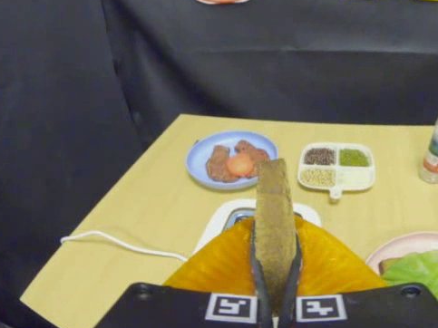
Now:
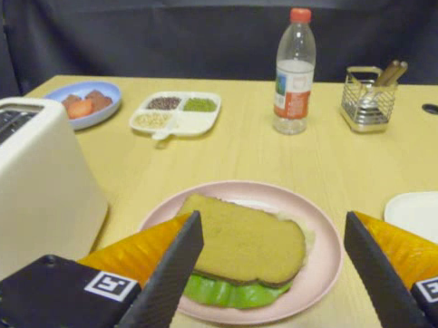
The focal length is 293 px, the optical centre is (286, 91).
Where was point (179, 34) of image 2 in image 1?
[311, 77]
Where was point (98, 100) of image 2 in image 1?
[253, 152]
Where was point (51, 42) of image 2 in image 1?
[168, 79]
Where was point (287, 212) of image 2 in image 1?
out of view
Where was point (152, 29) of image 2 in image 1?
[284, 71]
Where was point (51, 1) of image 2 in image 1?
[163, 37]
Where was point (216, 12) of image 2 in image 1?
[348, 56]
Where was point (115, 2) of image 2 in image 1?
[242, 42]
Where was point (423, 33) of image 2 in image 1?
out of view
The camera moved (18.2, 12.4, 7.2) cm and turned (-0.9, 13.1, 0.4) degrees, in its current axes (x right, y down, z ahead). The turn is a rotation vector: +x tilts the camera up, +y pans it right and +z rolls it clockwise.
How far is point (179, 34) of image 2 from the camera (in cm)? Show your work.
Match in image 1: (311, 77)
Lens distortion: too large to triangulate
Estimated depth ≈ 77.9 cm
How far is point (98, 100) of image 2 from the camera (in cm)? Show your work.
Match in image 1: (253, 152)
Lens distortion: too large to triangulate
Estimated depth ≈ 51.9 cm
